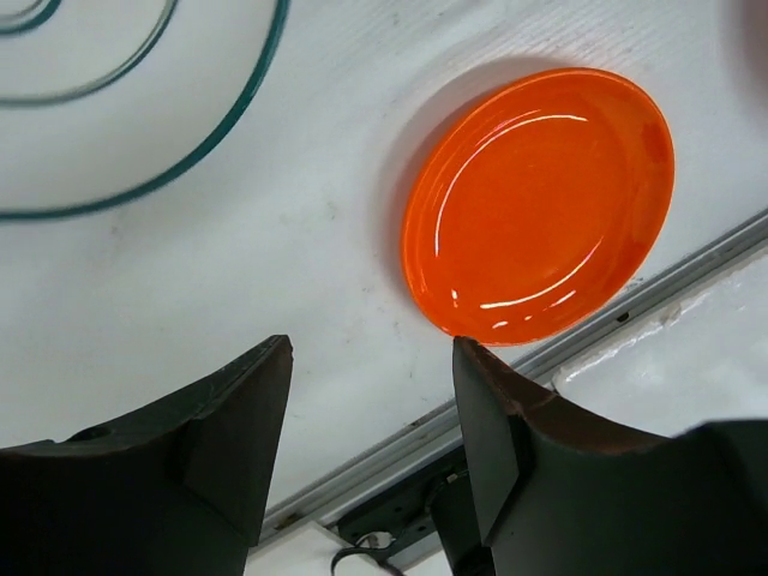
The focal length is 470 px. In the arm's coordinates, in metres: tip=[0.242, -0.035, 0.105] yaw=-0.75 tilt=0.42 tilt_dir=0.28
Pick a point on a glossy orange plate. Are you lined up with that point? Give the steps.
Glossy orange plate: pixel (537, 210)
Spot straight below the gripper: (330, 232)
Error right in the picture: about 0.107 m
Error up in the picture: about 0.004 m
Picture right, in the arm's axes = (cos(yaw), sin(yaw)) = (cos(-0.75), sin(-0.75)) = (0.732, -0.682)
Picture up, in the arm's axes = (-sin(yaw), cos(yaw)) = (0.682, 0.732)
Move = error right * picture right + error up * picture up = 0.107 * (0.732, -0.682) + 0.004 * (0.682, 0.732) = (0.081, -0.070) m
New position = tip + move = (0.242, -0.035) + (0.081, -0.070) = (0.323, -0.105) m
Length of the move = sqrt(0.081^2 + (-0.070)^2) = 0.107 m
Lined up (within 0.02 m)? 0.107 >= 0.02, so no
